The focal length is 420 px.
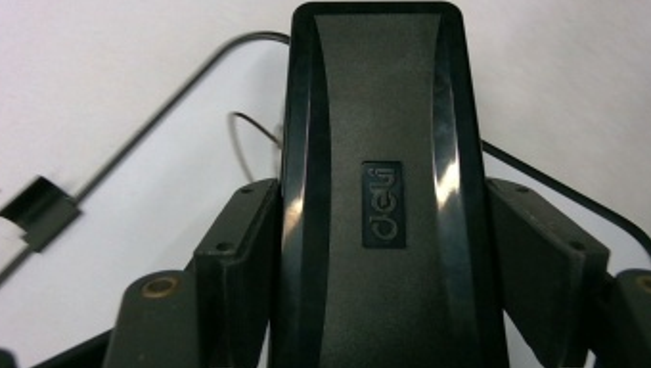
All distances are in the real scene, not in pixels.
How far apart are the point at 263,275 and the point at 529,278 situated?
0.048 meters

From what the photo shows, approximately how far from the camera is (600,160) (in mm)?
132

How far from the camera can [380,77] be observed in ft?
0.320

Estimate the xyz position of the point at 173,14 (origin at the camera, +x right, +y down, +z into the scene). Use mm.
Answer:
(-60, -67, 167)

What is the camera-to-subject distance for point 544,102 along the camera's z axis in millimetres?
141

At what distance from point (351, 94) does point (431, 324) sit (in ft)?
0.173

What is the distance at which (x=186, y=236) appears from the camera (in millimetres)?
129

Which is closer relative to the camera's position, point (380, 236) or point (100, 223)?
point (380, 236)

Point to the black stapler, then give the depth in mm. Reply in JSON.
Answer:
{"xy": [381, 142], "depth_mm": 91}

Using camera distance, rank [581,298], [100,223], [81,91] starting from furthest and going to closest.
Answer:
[81,91]
[100,223]
[581,298]

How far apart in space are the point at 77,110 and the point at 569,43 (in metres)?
0.182

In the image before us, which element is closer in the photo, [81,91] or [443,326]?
[443,326]

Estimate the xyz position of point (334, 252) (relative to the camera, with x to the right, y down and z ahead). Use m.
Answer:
(0.002, 0.013, 0.082)

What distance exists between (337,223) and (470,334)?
3.2 centimetres

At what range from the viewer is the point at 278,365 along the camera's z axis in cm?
7.5

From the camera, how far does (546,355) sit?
6.8 centimetres

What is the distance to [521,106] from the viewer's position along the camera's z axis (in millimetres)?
141

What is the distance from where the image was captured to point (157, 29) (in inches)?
6.49
